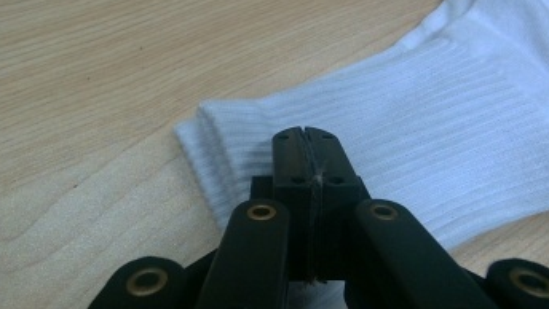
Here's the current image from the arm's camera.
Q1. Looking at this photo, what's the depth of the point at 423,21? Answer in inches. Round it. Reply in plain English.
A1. Seen from the camera, the point at 423,21 lies at a depth of 6 in.

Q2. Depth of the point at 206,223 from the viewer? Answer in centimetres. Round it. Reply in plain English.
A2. The point at 206,223 appears at a camera distance of 11 cm.

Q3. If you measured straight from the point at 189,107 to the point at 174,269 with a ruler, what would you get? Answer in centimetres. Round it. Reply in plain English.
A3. The 3D distance between the point at 189,107 and the point at 174,269 comes to 8 cm.

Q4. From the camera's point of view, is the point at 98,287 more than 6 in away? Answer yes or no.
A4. no

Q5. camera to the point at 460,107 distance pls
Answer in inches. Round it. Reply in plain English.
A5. Seen from the camera, the point at 460,107 lies at a depth of 5 in.

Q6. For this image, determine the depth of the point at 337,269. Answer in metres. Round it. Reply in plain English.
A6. In camera coordinates, the point at 337,269 has a depth of 0.08 m.

